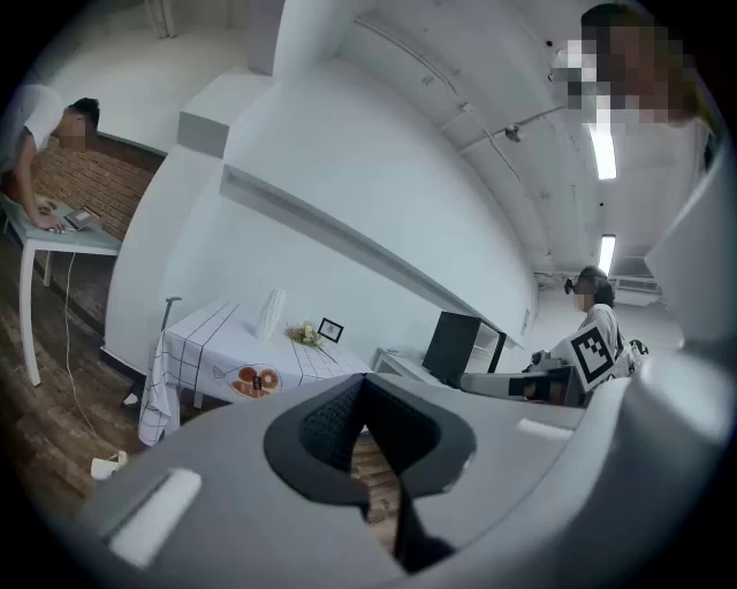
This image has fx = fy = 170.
Camera-to-pixel 244,303 range? Tell me briefly.
Answer: The estimated depth of pixel 244,303 from the camera is 0.99m.
Estimate the true distance between pixel 249,392 and pixel 253,249. Tell me briefly.
Answer: The estimated distance from pixel 253,249 to pixel 249,392 is 0.89m.
Along the viewing direction, how far away is pixel 253,249? Tell me briefly.
Answer: The z-distance from the camera to pixel 253,249 is 0.99m.
Depth reading at pixel 432,136? Tell me briefly.
Answer: The estimated depth of pixel 432,136 from the camera is 1.36m.
Compute the depth of pixel 351,318 in camera coordinates. Tell me briefly.
Answer: Along the camera's viewing axis, pixel 351,318 is 1.32m out.
Compute the depth of pixel 361,305 in camera coordinates. Tell me briefly.
Answer: Along the camera's viewing axis, pixel 361,305 is 1.35m out.
